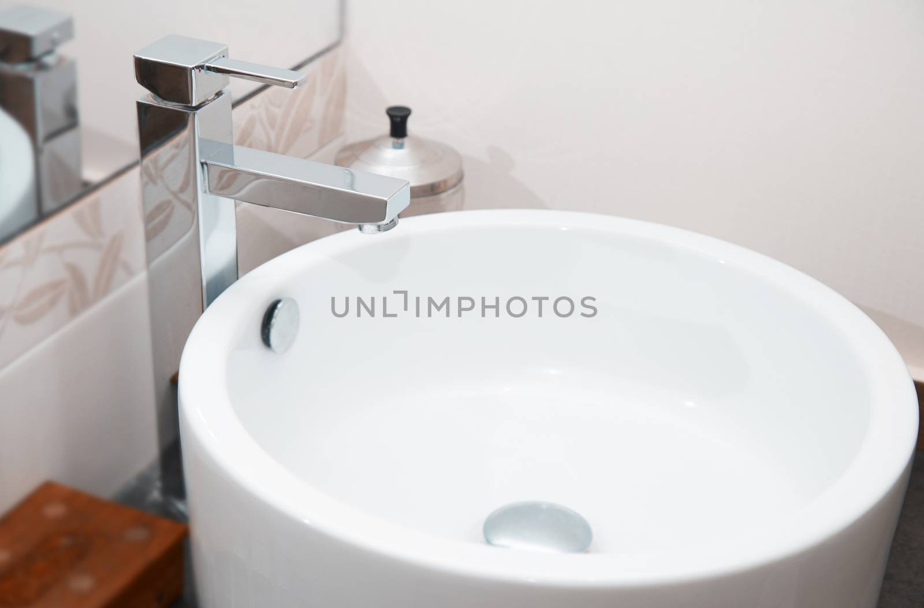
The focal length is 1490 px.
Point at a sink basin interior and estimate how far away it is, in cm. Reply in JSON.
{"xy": [552, 386], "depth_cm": 100.6}
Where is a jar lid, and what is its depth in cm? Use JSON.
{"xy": [406, 157], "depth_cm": 107.3}
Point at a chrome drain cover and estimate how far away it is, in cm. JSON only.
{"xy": [538, 528], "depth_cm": 86.5}
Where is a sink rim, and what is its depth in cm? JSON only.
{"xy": [512, 564], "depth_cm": 70.8}
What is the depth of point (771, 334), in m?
0.94
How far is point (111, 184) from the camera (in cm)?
93.8
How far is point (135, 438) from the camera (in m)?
1.04
